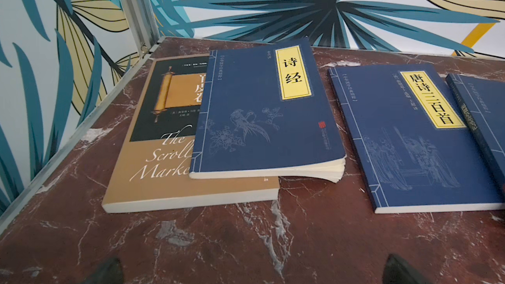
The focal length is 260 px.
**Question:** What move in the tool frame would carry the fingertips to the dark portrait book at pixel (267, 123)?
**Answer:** 1.5 centimetres to the right, 3.0 centimetres down, 15.9 centimetres forward

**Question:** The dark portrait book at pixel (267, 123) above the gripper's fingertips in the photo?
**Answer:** Yep

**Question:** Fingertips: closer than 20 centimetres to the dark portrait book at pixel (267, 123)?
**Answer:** Yep

